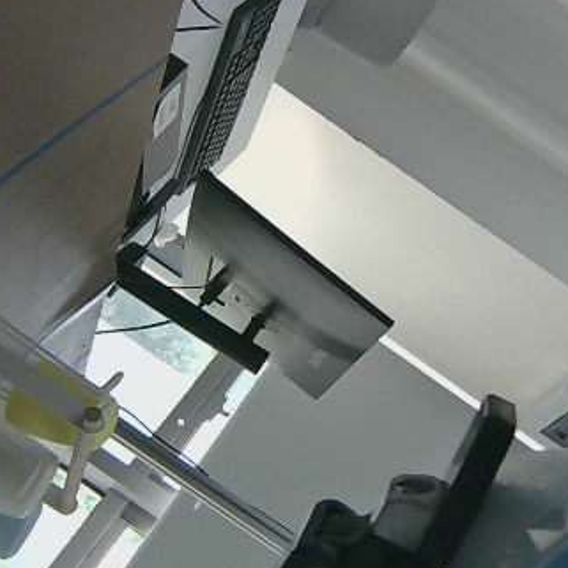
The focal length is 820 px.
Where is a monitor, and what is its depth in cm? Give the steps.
Pixel: (269, 292)
Edges: (188, 227), (355, 361)
Size in the image = √((355 − 188)² + (361 − 227)²) = 214 px
Actual size ≈ 31.2 cm
Depth = focal length × actual size ÷ size in the image = 820 × 31.2 ÷ 214 = 119.6 cm
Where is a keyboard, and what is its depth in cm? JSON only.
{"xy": [250, 22], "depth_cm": 125.6}
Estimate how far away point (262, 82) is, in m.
1.621
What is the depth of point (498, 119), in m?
2.578
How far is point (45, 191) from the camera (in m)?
0.739
